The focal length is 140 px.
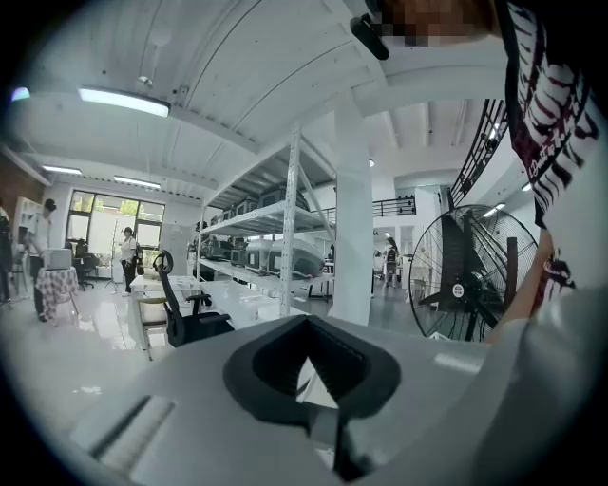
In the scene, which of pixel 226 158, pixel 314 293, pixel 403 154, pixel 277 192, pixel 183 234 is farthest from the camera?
pixel 403 154

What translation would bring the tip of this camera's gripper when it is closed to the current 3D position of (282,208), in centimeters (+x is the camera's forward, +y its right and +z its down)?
(63.4, -12.9, -24.2)

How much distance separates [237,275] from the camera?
99.0 centimetres

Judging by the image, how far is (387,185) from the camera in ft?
19.865

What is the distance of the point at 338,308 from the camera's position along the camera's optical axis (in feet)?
3.149

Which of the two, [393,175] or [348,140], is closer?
[348,140]

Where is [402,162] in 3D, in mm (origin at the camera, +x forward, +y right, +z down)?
(5562, 4637, -3887)

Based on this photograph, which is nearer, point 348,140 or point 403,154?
point 348,140

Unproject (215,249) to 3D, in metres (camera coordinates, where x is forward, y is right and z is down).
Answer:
(1.710, -1.188, 0.072)

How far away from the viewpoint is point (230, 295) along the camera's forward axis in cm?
156.2

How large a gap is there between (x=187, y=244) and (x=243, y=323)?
4.321 m

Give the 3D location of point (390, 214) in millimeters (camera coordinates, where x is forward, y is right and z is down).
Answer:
(5998, 3955, -1378)

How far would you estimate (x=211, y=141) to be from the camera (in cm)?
185.4

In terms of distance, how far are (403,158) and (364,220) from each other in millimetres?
7448

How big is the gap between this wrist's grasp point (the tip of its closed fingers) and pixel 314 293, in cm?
322.9

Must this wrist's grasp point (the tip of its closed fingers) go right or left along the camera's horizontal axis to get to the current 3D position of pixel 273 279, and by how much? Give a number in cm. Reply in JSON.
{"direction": "left", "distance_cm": 19.7}

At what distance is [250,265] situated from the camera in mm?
1144

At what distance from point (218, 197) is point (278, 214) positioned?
51.41 inches

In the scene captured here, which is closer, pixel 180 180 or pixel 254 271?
pixel 254 271

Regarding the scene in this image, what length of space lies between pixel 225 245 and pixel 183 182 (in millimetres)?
2668

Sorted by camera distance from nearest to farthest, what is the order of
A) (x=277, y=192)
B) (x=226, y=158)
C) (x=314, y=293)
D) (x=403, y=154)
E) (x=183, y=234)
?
(x=277, y=192) → (x=226, y=158) → (x=314, y=293) → (x=183, y=234) → (x=403, y=154)

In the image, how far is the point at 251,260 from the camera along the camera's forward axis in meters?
1.140

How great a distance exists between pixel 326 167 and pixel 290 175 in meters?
0.516

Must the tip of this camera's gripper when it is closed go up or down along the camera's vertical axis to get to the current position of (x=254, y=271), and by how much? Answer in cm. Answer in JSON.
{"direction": "down", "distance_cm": 16.4}

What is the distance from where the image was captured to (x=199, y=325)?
103.5 centimetres

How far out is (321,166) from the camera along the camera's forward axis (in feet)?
3.391

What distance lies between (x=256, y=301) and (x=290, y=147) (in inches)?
59.34
